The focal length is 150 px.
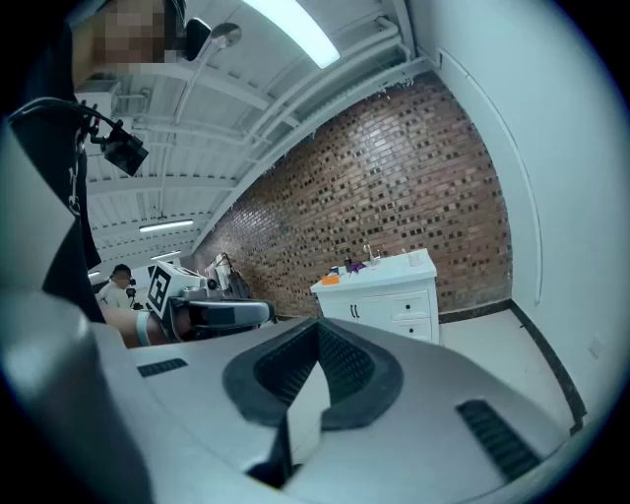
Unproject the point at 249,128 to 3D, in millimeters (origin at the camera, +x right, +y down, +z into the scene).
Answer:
(-802, -1425, 1391)

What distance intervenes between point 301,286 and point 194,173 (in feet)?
8.790

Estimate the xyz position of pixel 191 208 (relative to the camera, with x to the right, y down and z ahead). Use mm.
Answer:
(-3154, -1011, 3014)

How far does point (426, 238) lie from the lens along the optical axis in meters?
1.171

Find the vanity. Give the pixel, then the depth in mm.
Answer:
(379,290), 1032 mm

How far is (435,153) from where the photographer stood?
966mm

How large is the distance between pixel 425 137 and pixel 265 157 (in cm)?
195.9

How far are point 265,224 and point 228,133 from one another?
139.6 cm

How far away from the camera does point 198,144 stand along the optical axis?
1.468m

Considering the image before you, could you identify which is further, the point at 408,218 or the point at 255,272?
the point at 255,272

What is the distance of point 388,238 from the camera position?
1.364 m

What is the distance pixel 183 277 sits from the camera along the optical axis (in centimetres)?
17.7

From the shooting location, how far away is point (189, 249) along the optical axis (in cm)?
465.7

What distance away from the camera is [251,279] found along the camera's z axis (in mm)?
2867

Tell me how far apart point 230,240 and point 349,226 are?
2.745 meters

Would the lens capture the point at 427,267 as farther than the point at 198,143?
No

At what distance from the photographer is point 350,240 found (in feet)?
5.188

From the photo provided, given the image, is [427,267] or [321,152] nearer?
[427,267]
